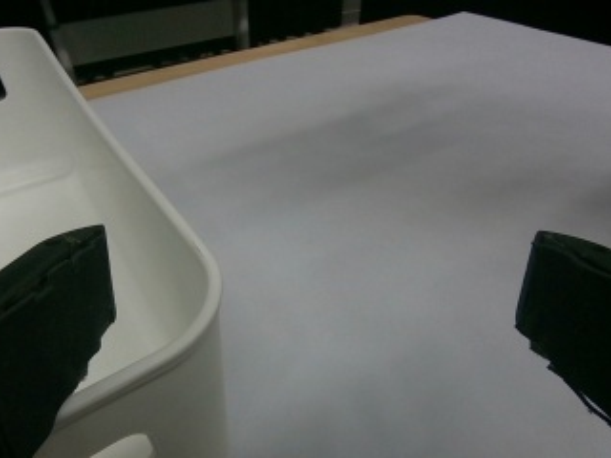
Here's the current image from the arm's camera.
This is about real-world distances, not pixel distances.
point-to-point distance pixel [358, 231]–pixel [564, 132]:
0.231 m
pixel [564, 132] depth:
0.365 m
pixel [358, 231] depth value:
0.259 m
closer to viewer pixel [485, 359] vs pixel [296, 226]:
pixel [485, 359]
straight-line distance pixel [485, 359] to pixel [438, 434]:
0.046 m
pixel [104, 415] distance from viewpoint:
0.074 m
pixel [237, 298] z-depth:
0.215 m
